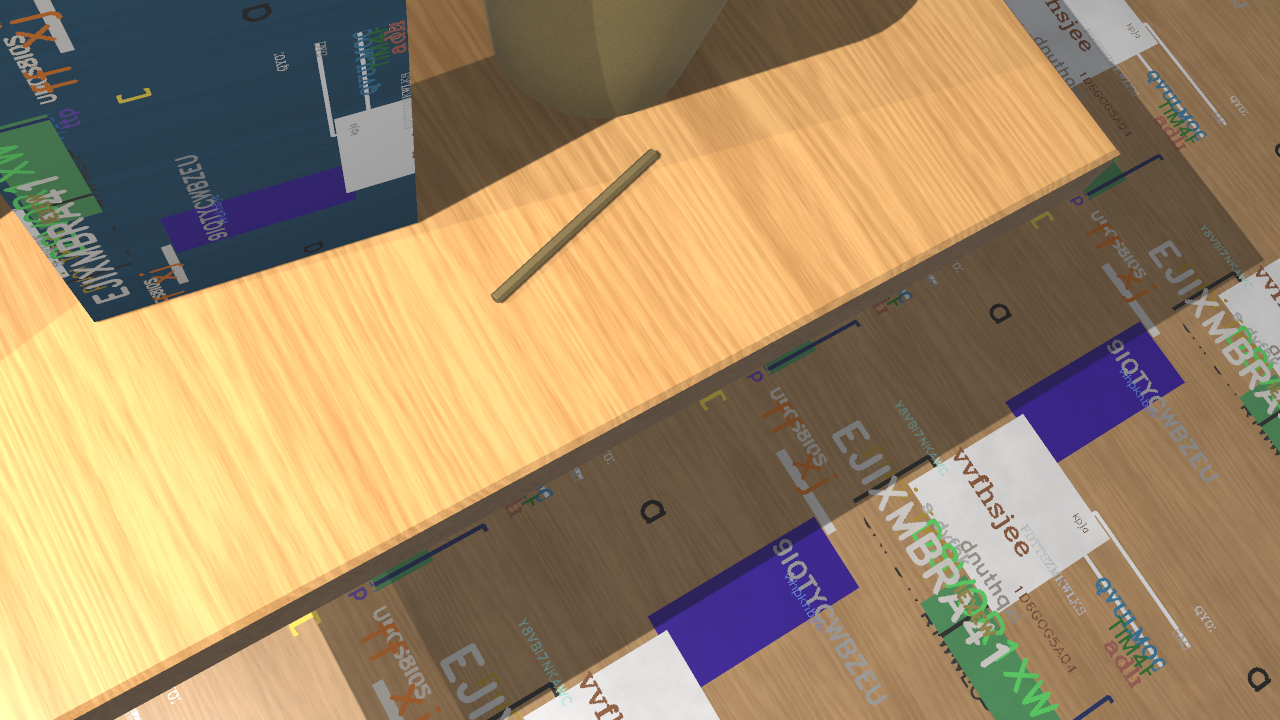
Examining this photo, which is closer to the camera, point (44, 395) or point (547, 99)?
point (44, 395)

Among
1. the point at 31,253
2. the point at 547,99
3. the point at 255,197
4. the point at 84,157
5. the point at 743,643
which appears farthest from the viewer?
the point at 743,643

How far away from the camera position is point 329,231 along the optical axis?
334 mm

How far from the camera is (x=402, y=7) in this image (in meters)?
0.257

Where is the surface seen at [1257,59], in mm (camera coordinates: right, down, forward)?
(617, -300, 1217)

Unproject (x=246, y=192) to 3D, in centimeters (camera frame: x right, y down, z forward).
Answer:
(-9.6, -4.1, 29.9)

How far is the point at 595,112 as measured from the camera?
1.208ft

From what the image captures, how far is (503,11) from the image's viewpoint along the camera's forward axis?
13.13 inches

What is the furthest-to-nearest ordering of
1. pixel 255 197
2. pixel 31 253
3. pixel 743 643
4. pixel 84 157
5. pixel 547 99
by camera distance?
pixel 743 643, pixel 547 99, pixel 31 253, pixel 255 197, pixel 84 157

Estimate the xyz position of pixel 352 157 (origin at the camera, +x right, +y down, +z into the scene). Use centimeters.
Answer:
(-7.2, -5.1, 30.4)

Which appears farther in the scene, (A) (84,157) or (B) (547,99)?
(B) (547,99)

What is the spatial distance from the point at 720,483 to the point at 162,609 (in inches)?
27.68

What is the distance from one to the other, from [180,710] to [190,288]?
632mm

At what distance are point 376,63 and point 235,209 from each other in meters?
0.060

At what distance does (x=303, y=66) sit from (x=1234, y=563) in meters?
0.983

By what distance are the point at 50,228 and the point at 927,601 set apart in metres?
0.817

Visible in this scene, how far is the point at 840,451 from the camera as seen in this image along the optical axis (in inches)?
39.68

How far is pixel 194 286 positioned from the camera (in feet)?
1.089

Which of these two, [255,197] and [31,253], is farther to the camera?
[31,253]

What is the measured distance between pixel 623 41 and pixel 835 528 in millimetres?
716

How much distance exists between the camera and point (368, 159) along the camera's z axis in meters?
0.308

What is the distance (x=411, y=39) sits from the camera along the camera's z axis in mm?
373

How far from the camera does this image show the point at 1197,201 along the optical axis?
1.147m
